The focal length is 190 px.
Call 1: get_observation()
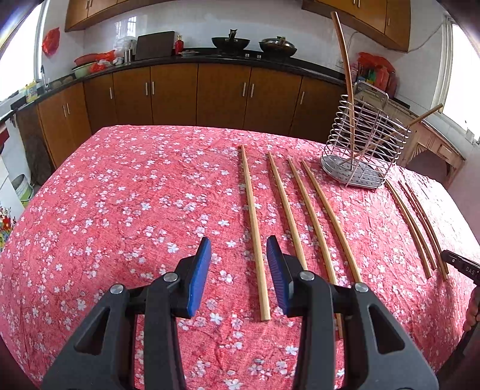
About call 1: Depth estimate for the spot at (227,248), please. 16.5 cm
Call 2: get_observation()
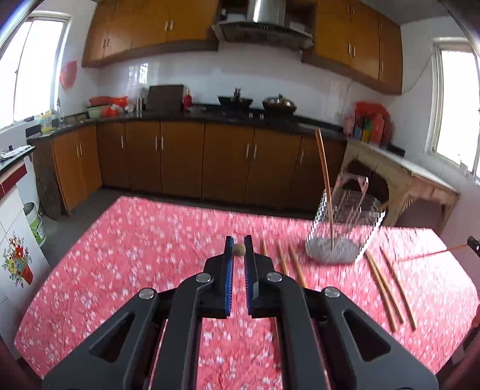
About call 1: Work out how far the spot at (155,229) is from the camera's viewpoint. 16.9 cm
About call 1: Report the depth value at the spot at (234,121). 134.1 cm
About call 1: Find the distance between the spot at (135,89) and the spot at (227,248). 152.0 cm
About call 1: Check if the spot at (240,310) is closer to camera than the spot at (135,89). Yes
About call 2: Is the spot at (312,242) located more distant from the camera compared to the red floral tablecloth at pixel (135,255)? Yes
